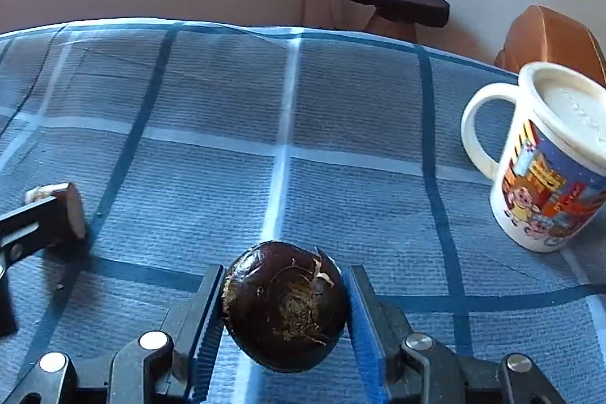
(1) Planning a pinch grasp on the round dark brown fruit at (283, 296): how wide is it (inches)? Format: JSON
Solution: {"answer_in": 1.6}
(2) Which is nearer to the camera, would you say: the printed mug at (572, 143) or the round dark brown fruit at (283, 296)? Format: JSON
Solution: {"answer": "round dark brown fruit"}
